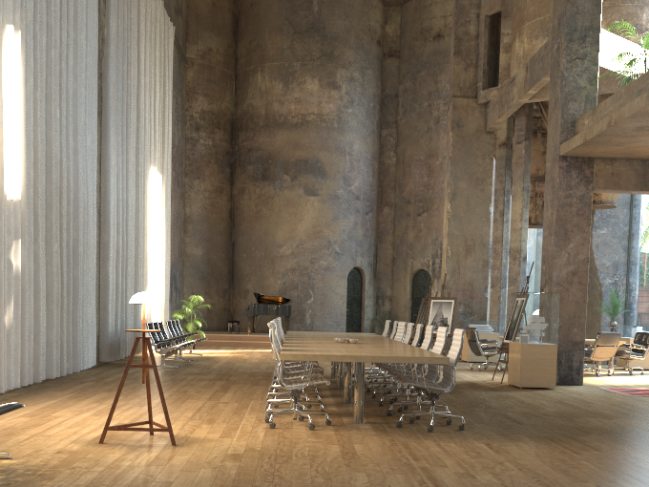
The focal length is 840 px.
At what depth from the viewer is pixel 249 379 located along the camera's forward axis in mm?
13586

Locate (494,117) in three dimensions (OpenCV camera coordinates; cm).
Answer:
(405, -293, 2049)

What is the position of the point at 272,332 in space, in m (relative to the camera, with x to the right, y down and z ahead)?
(-0.51, 0.87, 8.20)

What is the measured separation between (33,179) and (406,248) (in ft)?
61.0

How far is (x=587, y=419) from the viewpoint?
30.7ft

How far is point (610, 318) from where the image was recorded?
20665 mm

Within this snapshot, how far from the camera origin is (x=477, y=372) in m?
16.5

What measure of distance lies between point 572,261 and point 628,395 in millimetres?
2736

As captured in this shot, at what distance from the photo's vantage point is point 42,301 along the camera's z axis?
1165cm

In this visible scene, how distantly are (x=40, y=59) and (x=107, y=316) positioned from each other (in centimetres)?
543

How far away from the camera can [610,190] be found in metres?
14.3

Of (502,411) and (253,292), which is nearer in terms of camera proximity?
(502,411)

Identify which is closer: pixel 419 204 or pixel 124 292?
pixel 124 292

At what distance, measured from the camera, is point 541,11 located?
18352mm

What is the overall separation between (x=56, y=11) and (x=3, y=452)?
797cm

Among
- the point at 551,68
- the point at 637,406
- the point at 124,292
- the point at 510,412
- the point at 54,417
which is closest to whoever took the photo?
the point at 54,417

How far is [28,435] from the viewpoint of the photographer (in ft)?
23.9

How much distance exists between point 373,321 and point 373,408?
19131mm

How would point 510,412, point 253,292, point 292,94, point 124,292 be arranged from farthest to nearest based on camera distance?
point 292,94 > point 253,292 > point 124,292 > point 510,412

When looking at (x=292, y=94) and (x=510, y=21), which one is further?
(x=292, y=94)

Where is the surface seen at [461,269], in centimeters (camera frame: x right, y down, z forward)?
(344, 66, 2113)

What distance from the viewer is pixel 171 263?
24.8 meters

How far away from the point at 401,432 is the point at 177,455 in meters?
2.49
